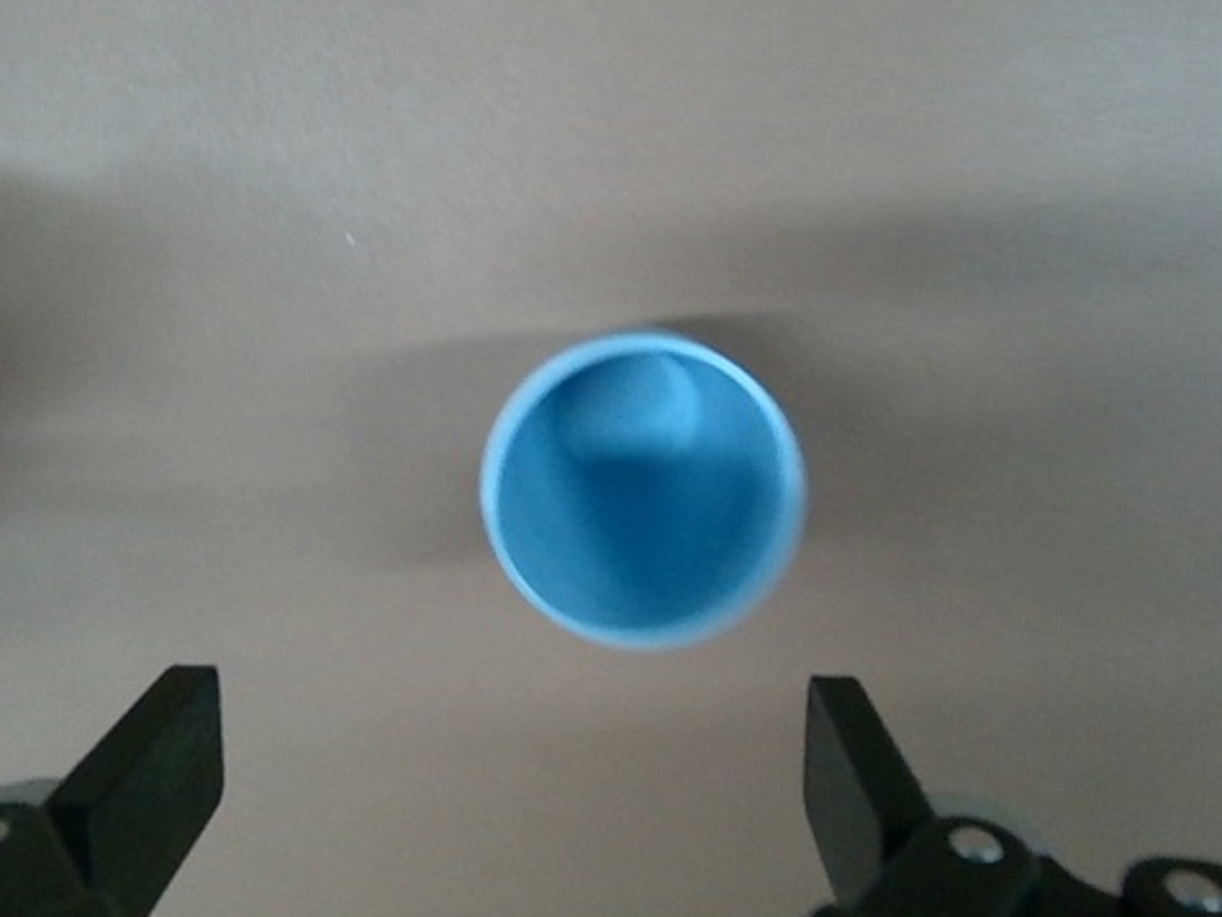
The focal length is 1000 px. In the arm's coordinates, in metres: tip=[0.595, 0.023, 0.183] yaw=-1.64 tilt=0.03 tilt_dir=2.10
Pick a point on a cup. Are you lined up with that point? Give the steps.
Cup: pixel (640, 479)
Spot straight below the gripper: (548, 547)
Error right in the picture ≈ 0.028 m
Error up in the picture ≈ -0.001 m
Picture right, in the arm's axes = (cos(yaw), sin(yaw)) = (cos(-1.64), sin(-1.64)) = (-0.069, -0.998)
Picture up, in the arm's axes = (-sin(yaw), cos(yaw)) = (0.998, -0.069)
Move = error right · picture right + error up · picture up = 0.028 · (-0.069, -0.998) + (-0.001) · (0.998, -0.069) = (-0.003, -0.028) m
Goal = tip + move = (0.595, 0.023) + (-0.003, -0.028) = (0.592, -0.005) m
Length of the move = √((-0.003)² + (-0.028)²) = 0.028 m
Lined up (within 0.02 m)? 0.028 ≥ 0.02, so no
